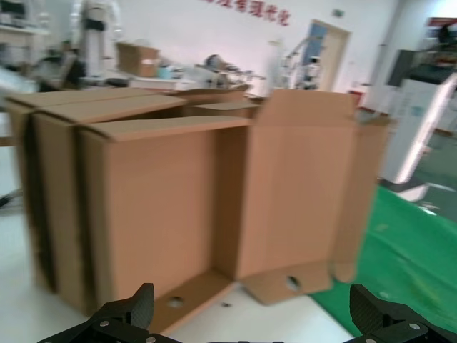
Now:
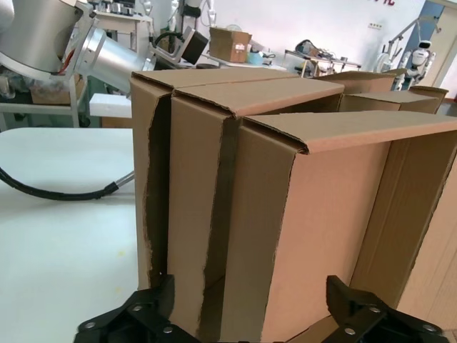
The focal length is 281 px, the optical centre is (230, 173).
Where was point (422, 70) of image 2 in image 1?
[315, 81]
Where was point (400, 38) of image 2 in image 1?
[295, 54]
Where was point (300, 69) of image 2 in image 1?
[211, 82]
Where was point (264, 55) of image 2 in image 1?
[174, 69]
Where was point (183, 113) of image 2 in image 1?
[44, 124]
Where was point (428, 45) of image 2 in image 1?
[317, 60]
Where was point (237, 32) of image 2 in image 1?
[143, 47]
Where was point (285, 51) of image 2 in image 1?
[196, 65]
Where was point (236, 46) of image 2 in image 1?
[144, 61]
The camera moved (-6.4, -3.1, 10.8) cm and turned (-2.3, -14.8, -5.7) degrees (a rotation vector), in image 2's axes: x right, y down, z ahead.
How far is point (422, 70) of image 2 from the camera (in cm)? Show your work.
Match in image 1: (315, 81)
Lens distortion: small
Corrected for the turn = (315, 81) rotated by (2.3, 14.8, 5.7) degrees = (416, 70)
Disparity in x = 416 - 422 = -6 px, too small to triangulate
Depth by eye: about 506.1 cm
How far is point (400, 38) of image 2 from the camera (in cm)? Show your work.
Match in image 1: (295, 54)
Lens distortion: small
Corrected for the turn = (295, 54) rotated by (2.3, 14.8, 5.7) degrees = (395, 38)
Disparity in x = 395 - 400 = -5 px, too small to triangulate
Depth by eye: about 481.6 cm
